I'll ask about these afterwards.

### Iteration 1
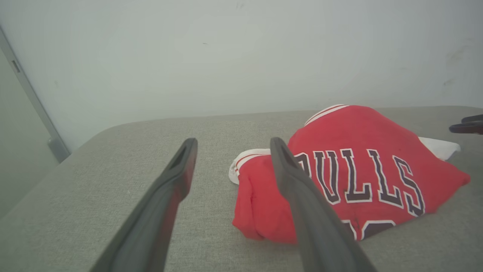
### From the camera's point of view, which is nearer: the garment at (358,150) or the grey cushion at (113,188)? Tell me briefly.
Closer: the garment


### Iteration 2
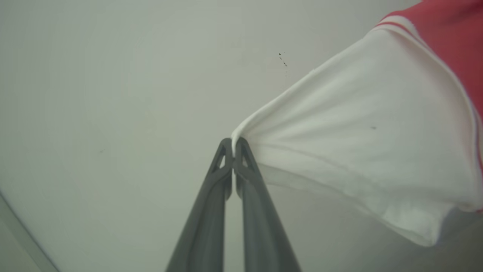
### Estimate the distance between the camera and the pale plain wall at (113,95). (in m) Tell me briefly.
It's about 0.443 m away.

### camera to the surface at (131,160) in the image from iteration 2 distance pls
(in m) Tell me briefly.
I'd say 0.456 m.

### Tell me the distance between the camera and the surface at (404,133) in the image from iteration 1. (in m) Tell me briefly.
It's about 0.241 m away.

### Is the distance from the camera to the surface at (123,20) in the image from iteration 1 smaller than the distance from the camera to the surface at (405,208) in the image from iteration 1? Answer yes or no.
No.

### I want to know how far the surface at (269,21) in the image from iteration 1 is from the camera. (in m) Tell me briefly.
Depth: 0.509 m.

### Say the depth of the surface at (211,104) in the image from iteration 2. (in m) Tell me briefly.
It's 0.437 m away.

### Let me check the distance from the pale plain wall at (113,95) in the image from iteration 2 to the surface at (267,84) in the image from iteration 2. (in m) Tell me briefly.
~0.372 m

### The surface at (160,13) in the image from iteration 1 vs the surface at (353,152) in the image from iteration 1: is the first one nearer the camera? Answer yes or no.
No.

